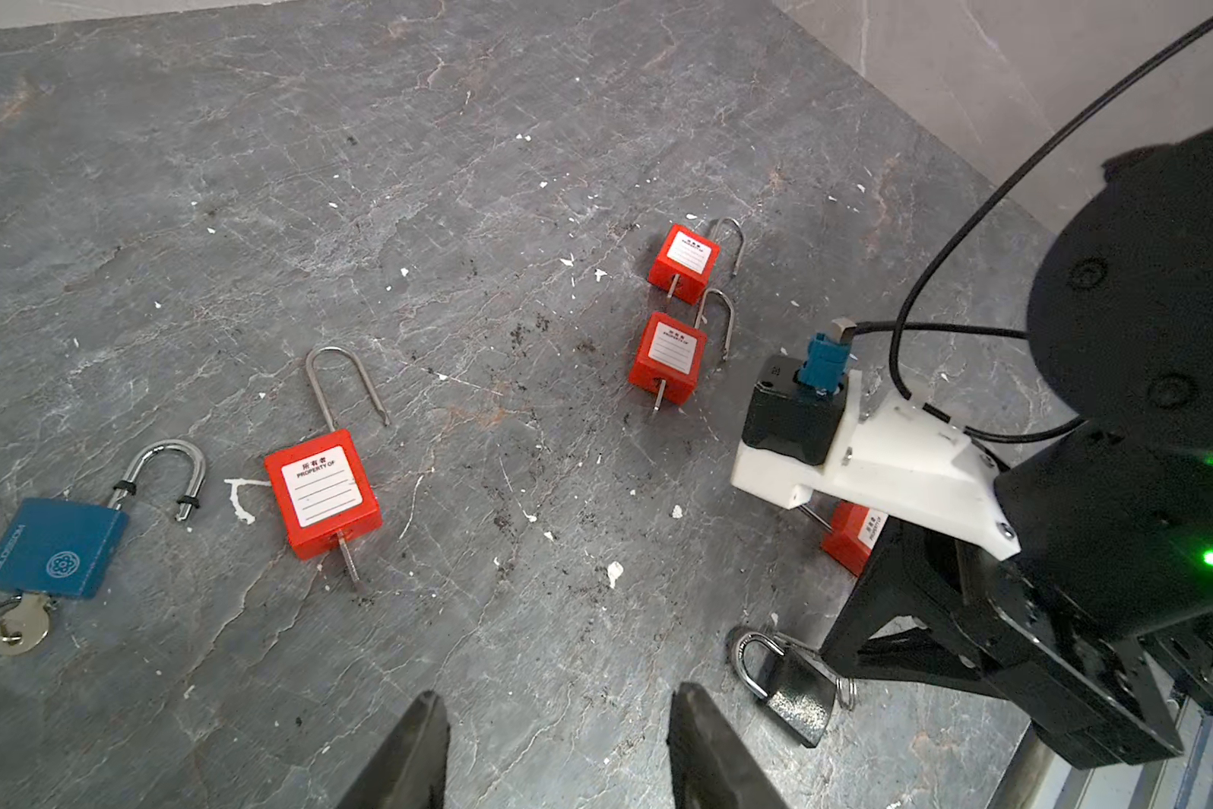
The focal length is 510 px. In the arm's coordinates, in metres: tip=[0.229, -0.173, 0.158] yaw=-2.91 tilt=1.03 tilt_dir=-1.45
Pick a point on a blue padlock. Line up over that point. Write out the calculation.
Blue padlock: at (52, 544)
Going straight down, the gripper lands at: (488, 752)
Gap right in the image ≈ -0.181 m
Gap up in the image ≈ 0.067 m
Image right, in the arm's axes = (cos(yaw), sin(yaw)) = (cos(-2.91), sin(-2.91)) = (-0.973, -0.230)
Image up, in the arm's axes = (-sin(yaw), cos(yaw)) = (0.230, -0.973)
Move = gap right · image right + gap up · image up = -0.181 · (-0.973, -0.230) + 0.067 · (0.230, -0.973) = (0.192, -0.024) m
Goal = tip + move = (0.229, -0.173) + (0.192, -0.024) = (0.421, -0.197) m
Distance to move = √(0.192² + (-0.024)²) = 0.193 m
Lined up to begin with (within 0.02 m)? 0.193 ≥ 0.02, so no
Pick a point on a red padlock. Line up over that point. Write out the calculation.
Red padlock: at (320, 493)
Going straight down, the gripper lands at: (488, 752)
Gap right in the image ≈ -0.084 m
Gap up in the image ≈ 0.095 m
Image right, in the arm's axes = (cos(yaw), sin(yaw)) = (cos(-2.91), sin(-2.91)) = (-0.973, -0.230)
Image up, in the arm's axes = (-sin(yaw), cos(yaw)) = (0.230, -0.973)
Move = gap right · image right + gap up · image up = -0.084 · (-0.973, -0.230) + 0.095 · (0.230, -0.973) = (0.104, -0.073) m
Goal = tip + move = (0.229, -0.173) + (0.104, -0.073) = (0.333, -0.246) m
Distance to move = √(0.104² + (-0.073)²) = 0.127 m
Lined up to begin with (within 0.02 m)? 0.127 ≥ 0.02, so no
